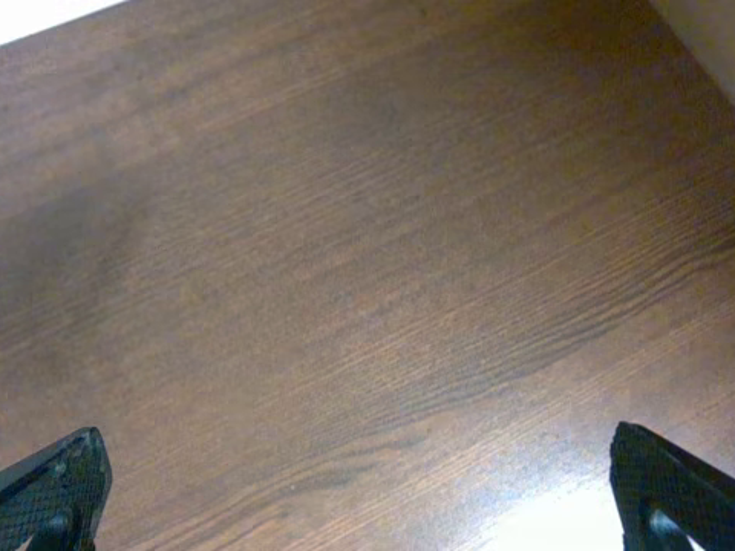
Q: Which is nearer to us in this shot, the spot at (43, 404) or the spot at (147, 152)?
A: spot at (43, 404)
Q: Which one is closer to the lens, the spot at (176, 155) or the spot at (95, 441), in this image?
A: spot at (95, 441)
Q: Need depth of the spot at (429, 392) from the camera. Measure in centimeters.
A: 34.4
Q: So how far away from us is the spot at (14, 74) in this picture? Measure in centimeters.
A: 38.2
Q: Give me the range from the camera to the spot at (256, 322). Measure in centimeters.
A: 34.6
Q: Estimate the true distance between the spot at (256, 322) and the spot at (176, 155). Measure in centimeters.
A: 14.6
Q: Straight-line distance, the spot at (14, 74) to the spot at (429, 392)? Measure in centimeters.
A: 40.7
